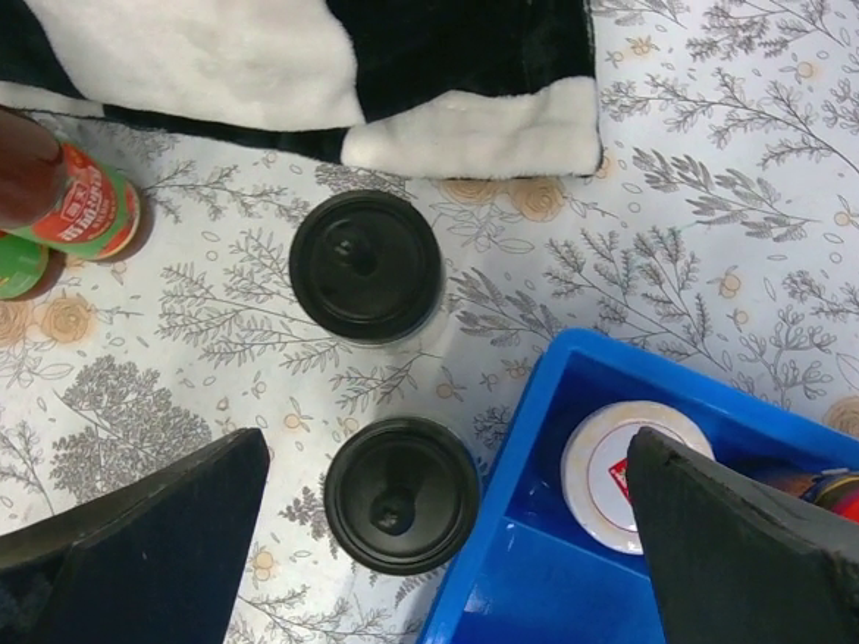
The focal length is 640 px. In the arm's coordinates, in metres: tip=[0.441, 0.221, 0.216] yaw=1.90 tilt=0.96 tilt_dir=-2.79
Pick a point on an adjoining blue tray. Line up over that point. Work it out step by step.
Adjoining blue tray: at (542, 634)
Where the gripper would land: (458, 422)
Offset right in the picture: about 0.045 m
Offset up in the picture: about -0.117 m
Picture right, in the arm's axes = (cos(yaw), sin(yaw)) = (cos(1.90), sin(1.90)) = (-0.323, 0.946)
Picture up, in the arm's axes = (-sin(yaw), cos(yaw)) = (-0.946, -0.323)
Move = offset right * picture right + offset up * picture up = 0.045 * (-0.323, 0.946) + (-0.117) * (-0.946, -0.323) = (0.096, 0.080) m
Target = tip + move = (0.441, 0.221) + (0.096, 0.080) = (0.537, 0.301) m
Distance to move = sqrt(0.096^2 + 0.080^2) = 0.125 m
Lined up before the move (within 0.02 m)? 0.125 >= 0.02, so no
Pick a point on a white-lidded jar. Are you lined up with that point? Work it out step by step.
White-lidded jar: at (593, 455)
Where the gripper would land: (458, 422)
Offset right in the picture: about 0.055 m
Offset up in the picture: about -0.012 m
Picture right, in the arm's axes = (cos(yaw), sin(yaw)) = (cos(1.90), sin(1.90)) = (-0.323, 0.946)
Picture up, in the arm's axes = (-sin(yaw), cos(yaw)) = (-0.946, -0.323)
Move = offset right * picture right + offset up * picture up = 0.055 * (-0.323, 0.946) + (-0.012) * (-0.946, -0.323) = (-0.006, 0.056) m
Target = tip + move = (0.441, 0.221) + (-0.006, 0.056) = (0.435, 0.277) m
Distance to move = sqrt((-0.006)^2 + 0.056^2) = 0.056 m
Lined up (within 0.02 m)? 0.056 >= 0.02, so no
